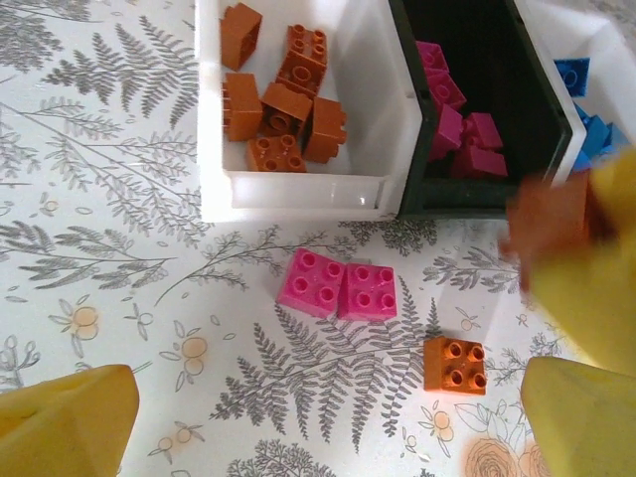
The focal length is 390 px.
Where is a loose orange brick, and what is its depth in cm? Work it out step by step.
Position in the image: (456, 365)
Endpoints: (424, 363), (483, 367)
Size in the image = √((483 - 424)² + (367 - 363)²) = 59 px
Physical size ≈ 3.5 cm
Depth = focal length · physical size / size in the image = 390 · 3.5 / 59 = 23.1 cm
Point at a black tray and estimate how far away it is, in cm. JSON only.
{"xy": [467, 208], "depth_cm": 26.6}
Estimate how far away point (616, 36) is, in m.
0.341
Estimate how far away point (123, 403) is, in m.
0.089
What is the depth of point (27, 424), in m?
0.065
